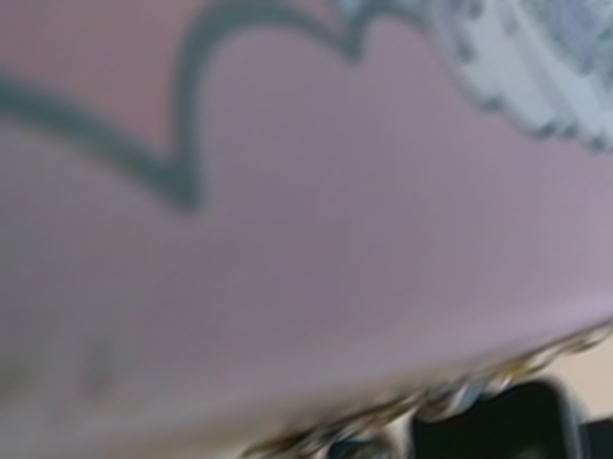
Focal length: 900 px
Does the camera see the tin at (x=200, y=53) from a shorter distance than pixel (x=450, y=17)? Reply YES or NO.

YES

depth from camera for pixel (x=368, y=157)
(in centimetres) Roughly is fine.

8 centimetres

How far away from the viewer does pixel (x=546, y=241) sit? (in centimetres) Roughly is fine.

10 centimetres

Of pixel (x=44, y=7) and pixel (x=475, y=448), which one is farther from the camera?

pixel (x=475, y=448)

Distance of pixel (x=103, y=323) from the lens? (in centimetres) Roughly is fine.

5 centimetres

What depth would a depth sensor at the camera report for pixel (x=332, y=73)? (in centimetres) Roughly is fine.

8 centimetres

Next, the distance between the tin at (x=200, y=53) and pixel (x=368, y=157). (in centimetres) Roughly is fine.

2 centimetres

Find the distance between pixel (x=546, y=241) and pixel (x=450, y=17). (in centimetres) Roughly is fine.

3 centimetres

